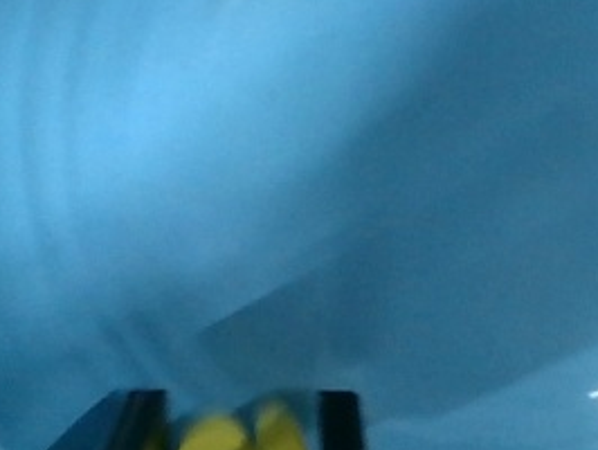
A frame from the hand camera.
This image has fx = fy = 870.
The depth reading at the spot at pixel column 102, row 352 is 15.4cm.
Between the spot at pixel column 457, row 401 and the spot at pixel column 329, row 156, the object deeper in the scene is the spot at pixel column 457, row 401.
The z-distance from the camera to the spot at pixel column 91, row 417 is 15.3cm.
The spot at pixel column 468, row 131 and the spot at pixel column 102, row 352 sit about 7.3cm from each other.
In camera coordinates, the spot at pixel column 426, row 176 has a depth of 14.6cm.
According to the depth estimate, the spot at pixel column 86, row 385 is 15.6cm from the camera.
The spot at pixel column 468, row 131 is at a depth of 14.2cm.
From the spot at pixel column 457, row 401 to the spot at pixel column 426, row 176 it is 4.7cm.
